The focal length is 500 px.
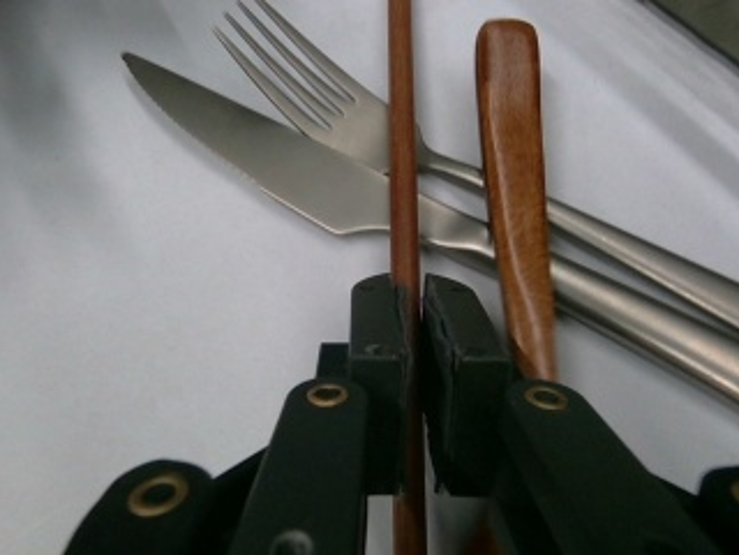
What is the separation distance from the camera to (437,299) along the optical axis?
8.8cm

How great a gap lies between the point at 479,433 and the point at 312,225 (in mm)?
78

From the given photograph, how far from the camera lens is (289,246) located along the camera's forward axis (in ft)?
0.432

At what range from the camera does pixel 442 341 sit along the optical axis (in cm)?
7.9

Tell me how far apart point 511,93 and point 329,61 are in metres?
0.060

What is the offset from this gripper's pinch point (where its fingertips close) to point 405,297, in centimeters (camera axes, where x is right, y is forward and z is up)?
(0.1, -1.6, 0.3)

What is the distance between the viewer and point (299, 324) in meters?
0.122

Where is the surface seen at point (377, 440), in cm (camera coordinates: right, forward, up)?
(0.1, 7.2, -2.3)

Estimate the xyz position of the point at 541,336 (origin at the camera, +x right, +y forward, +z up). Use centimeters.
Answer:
(3.4, 10.0, -1.2)

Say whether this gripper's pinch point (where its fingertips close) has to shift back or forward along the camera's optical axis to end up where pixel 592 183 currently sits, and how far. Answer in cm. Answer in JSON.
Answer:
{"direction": "forward", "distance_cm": 1.8}

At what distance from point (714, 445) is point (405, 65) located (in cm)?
12.0

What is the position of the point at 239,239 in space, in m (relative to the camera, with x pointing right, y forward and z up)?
(-0.035, 0.134, 0.010)

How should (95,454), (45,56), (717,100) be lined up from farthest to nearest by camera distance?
(45,56) → (717,100) → (95,454)

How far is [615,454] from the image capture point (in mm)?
58

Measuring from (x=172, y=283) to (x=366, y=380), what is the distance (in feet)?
0.258

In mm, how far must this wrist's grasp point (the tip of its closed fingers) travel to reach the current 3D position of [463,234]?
25

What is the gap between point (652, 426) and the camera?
0.347 ft

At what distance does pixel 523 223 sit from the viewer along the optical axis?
112mm

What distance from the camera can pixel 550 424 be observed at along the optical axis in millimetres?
63

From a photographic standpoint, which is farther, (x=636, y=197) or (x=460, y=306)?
(x=636, y=197)

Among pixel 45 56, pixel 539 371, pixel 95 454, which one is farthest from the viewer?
pixel 45 56

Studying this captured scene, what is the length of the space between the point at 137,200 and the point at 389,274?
8.2cm

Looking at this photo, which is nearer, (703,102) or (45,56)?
(703,102)

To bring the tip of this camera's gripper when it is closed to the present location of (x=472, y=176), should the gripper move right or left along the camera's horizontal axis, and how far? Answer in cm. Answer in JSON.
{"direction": "right", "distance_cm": 2.1}

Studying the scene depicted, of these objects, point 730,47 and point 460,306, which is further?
point 730,47

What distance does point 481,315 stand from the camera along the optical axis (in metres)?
0.085
